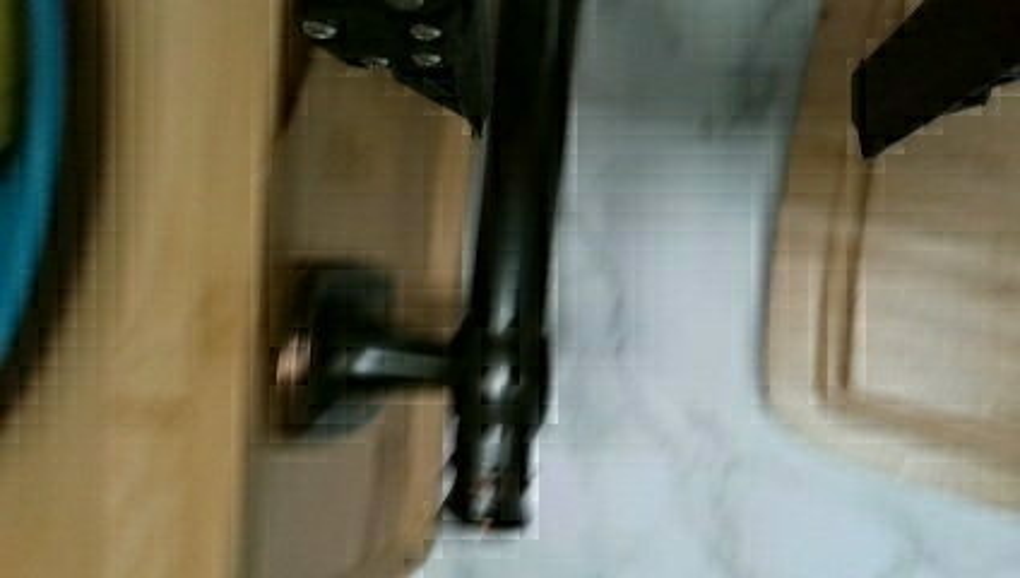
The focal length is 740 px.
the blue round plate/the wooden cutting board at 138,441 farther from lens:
the wooden cutting board
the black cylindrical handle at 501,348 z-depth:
184 millimeters
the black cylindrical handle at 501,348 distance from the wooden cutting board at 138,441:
86 millimeters
